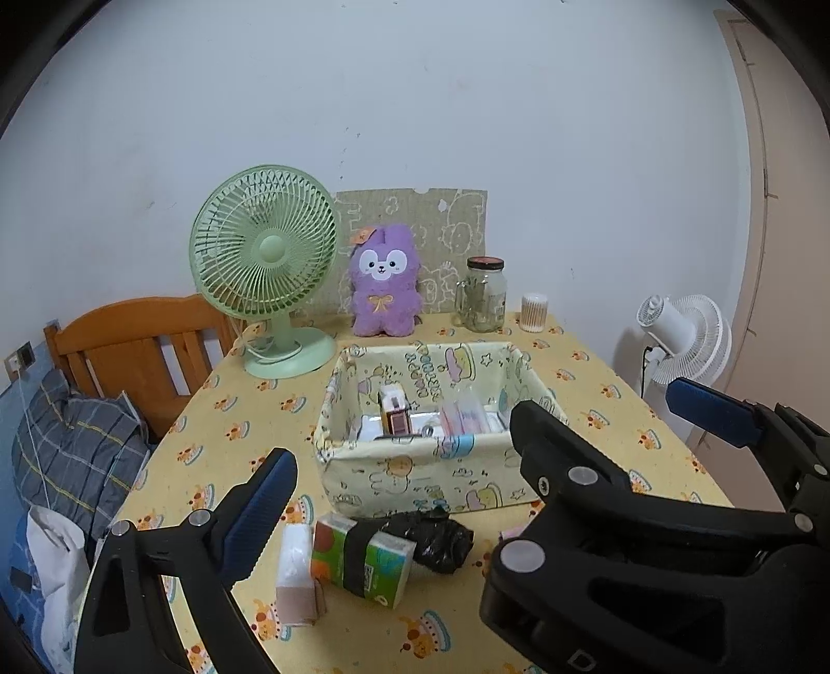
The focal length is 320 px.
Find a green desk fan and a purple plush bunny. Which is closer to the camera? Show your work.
Green desk fan: at (263, 237), depth ~ 34.6 cm
Purple plush bunny: at (384, 265), depth ~ 58.0 cm
Compare the depths: 34.6 < 58.0
Closer: green desk fan
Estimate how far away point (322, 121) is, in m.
0.496
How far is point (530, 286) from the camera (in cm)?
71.3
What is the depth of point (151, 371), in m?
0.681
